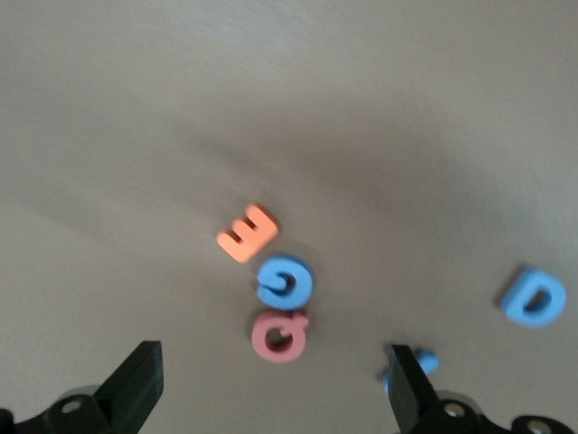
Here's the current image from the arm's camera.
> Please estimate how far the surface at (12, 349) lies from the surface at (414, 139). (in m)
approx. 0.285 m
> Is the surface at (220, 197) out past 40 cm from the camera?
no
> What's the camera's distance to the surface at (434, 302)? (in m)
approx. 0.229 m
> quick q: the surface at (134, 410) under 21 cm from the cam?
yes
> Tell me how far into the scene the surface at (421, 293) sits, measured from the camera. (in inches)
approx. 8.9 in
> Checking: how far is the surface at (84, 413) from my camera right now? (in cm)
approx. 10.2 cm
